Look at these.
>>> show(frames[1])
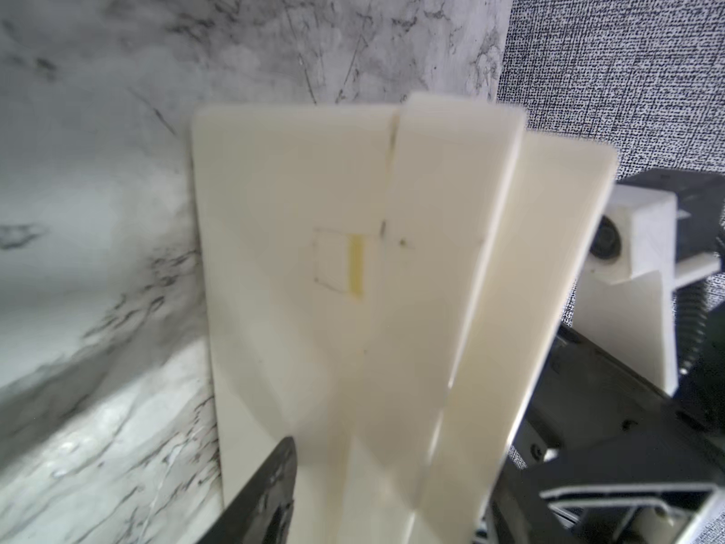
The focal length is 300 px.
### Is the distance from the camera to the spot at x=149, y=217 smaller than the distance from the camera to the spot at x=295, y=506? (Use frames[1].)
yes

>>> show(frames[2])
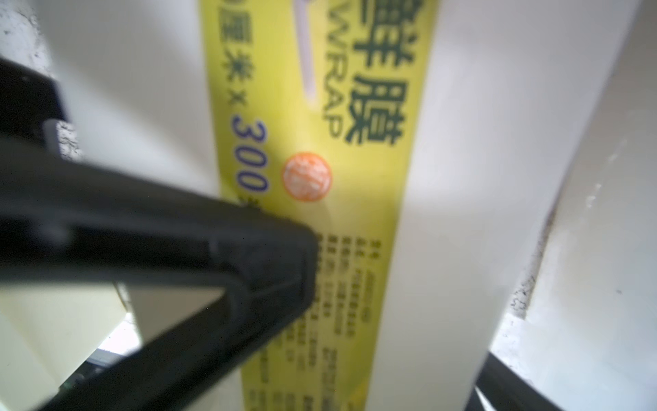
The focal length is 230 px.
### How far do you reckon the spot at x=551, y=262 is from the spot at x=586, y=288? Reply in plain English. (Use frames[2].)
The distance is about 0.023 metres.

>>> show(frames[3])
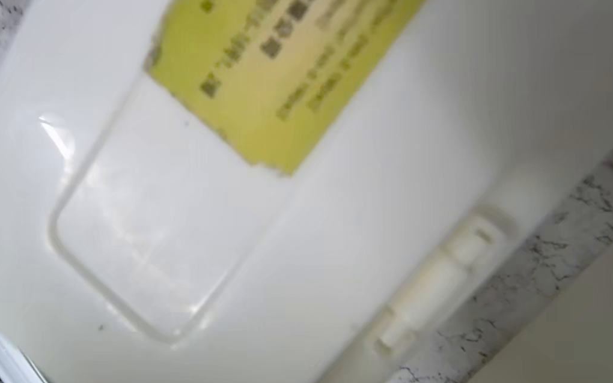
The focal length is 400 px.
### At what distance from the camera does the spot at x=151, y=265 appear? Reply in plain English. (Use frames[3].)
The camera is 0.068 metres from the spot at x=151, y=265.

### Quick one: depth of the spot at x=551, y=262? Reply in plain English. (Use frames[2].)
The camera is 0.129 metres from the spot at x=551, y=262.

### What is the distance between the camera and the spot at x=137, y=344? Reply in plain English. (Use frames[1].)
The camera is 0.081 metres from the spot at x=137, y=344.

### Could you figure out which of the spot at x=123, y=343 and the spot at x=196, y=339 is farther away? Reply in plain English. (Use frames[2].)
I'd go with the spot at x=123, y=343.

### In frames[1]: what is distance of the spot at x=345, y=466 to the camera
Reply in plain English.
Estimated at 0.086 metres.

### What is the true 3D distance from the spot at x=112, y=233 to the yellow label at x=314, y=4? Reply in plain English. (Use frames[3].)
It's about 0.048 metres.

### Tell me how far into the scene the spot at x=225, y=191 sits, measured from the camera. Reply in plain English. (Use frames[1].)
About 0.080 metres from the camera.

